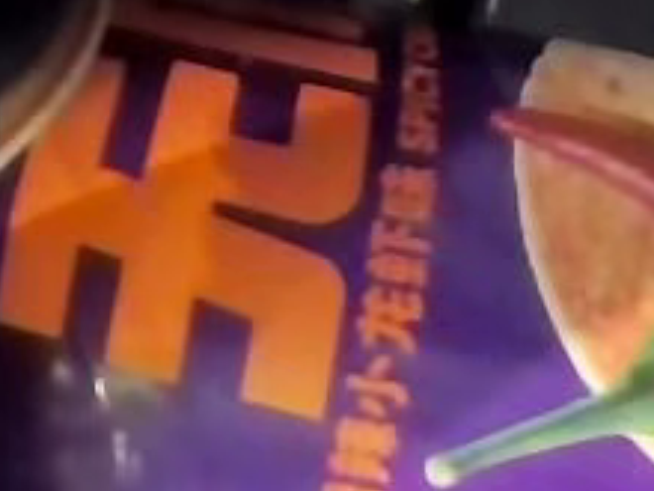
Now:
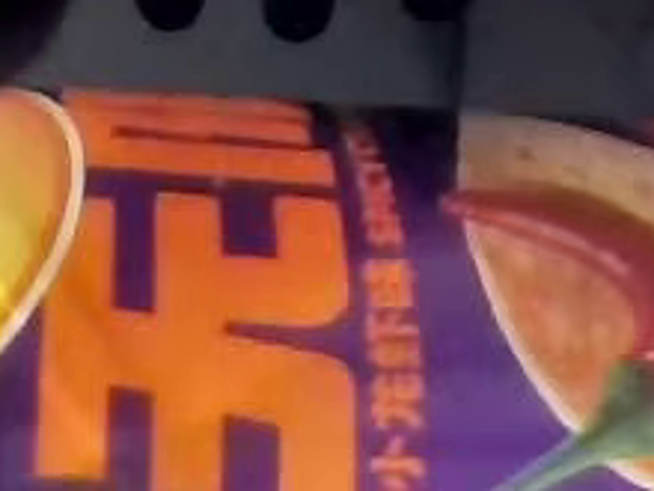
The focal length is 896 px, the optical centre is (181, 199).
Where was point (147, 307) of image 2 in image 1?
moved
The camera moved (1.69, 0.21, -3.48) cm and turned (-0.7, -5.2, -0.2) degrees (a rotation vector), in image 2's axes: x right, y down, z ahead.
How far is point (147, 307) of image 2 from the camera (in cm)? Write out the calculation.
Same point in image 1: it moved, so can't triangulate
Depth by eye: about 8.1 cm
